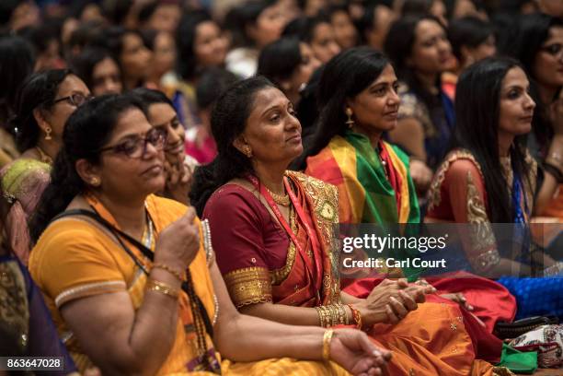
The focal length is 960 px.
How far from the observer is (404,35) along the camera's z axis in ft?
22.9

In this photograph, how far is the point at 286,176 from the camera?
3.96 m

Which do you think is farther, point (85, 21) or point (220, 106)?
point (85, 21)

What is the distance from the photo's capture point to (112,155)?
9.85 feet

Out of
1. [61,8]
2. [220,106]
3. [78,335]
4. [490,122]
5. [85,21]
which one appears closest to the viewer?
[78,335]

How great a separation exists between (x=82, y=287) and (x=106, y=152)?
44 centimetres

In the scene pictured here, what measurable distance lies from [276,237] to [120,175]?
836 millimetres

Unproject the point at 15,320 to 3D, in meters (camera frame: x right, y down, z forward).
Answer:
(-0.80, 0.40, 2.89)

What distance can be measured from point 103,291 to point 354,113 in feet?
7.06

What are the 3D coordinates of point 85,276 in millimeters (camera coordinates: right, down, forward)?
(-582, 260, 2852)

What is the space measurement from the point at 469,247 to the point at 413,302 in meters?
0.81

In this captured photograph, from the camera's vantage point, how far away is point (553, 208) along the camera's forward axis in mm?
5746

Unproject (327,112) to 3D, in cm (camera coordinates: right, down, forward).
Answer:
(23, -37, 469)

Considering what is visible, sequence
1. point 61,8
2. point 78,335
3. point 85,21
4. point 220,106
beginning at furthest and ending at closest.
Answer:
1. point 61,8
2. point 85,21
3. point 220,106
4. point 78,335

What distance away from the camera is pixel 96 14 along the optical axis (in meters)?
10.5

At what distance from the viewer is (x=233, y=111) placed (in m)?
3.76

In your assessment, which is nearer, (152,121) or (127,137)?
(127,137)

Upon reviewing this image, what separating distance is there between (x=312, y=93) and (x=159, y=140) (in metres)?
2.18

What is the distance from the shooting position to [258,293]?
11.4ft

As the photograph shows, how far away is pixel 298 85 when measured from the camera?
20.9 feet

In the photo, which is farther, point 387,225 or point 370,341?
point 387,225

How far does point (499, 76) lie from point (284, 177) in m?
1.64

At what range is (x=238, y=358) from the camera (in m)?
3.31
